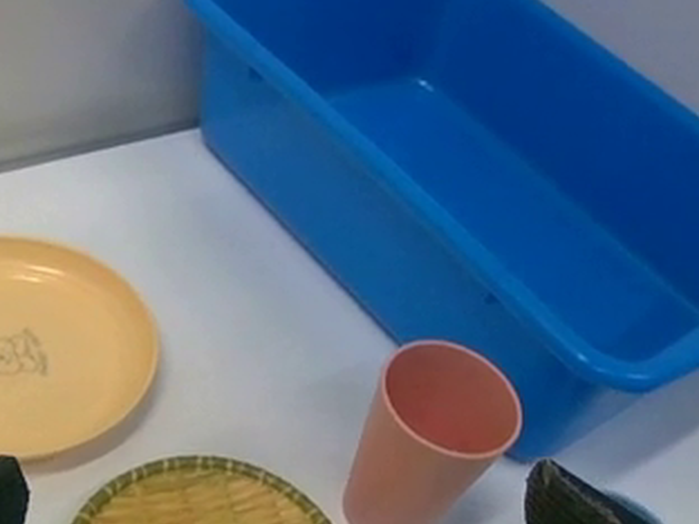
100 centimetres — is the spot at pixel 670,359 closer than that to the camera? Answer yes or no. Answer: yes
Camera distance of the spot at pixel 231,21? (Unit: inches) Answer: 28.5 inches
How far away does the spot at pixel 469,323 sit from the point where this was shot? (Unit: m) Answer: 0.627 metres
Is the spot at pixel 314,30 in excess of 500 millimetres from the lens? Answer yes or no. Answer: yes
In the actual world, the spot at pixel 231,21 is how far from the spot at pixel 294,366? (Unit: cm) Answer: 28.0 centimetres
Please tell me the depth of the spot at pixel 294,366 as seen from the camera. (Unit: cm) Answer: 66.7 centimetres
